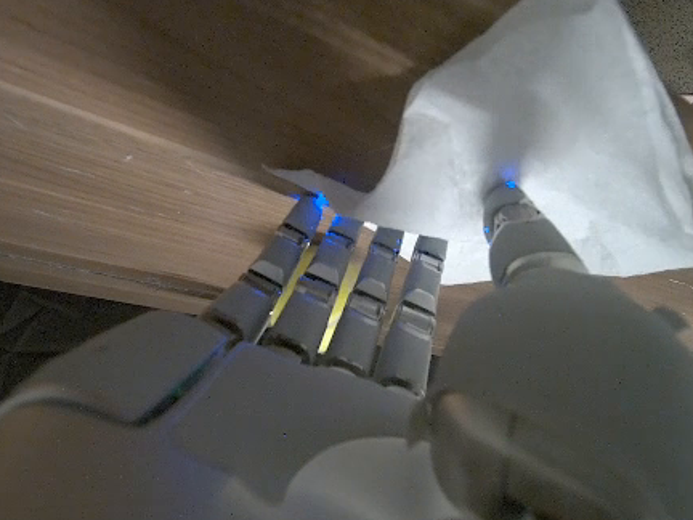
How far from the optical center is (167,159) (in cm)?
14.0

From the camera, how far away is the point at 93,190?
172 millimetres

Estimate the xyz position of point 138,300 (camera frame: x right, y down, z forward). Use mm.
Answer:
(-240, 46, 432)

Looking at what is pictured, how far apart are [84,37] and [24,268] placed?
1.105 feet

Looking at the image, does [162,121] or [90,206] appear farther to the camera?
[90,206]

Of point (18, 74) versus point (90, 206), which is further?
point (90, 206)

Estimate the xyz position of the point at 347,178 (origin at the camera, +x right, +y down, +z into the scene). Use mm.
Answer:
(1, -26, 129)

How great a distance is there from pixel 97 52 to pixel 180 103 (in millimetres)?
20

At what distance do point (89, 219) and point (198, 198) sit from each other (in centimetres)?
8.6

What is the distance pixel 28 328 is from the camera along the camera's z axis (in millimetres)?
641

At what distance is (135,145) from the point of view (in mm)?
134

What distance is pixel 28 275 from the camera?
36.6cm

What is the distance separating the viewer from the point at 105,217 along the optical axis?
20.2 cm

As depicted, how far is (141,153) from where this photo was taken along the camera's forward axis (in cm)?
13.8

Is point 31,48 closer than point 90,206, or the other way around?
point 31,48

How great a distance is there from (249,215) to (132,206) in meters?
0.058

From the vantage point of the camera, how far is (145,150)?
0.446ft

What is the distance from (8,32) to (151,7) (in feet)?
0.139

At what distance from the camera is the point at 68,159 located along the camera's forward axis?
0.150 m

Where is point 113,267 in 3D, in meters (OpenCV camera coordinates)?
(-0.184, 0.006, 0.298)

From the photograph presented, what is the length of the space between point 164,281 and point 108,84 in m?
0.243
